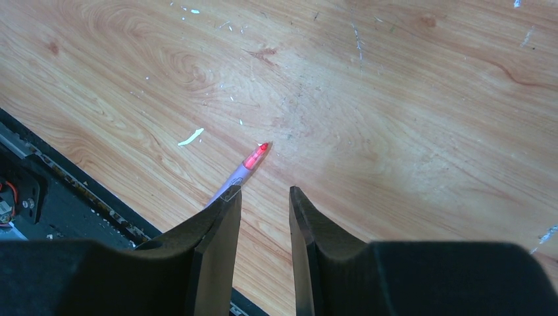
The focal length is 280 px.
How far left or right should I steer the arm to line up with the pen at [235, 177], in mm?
From here, 28 mm left.
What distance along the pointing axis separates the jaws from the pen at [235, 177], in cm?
About 5.6 cm along the axis.
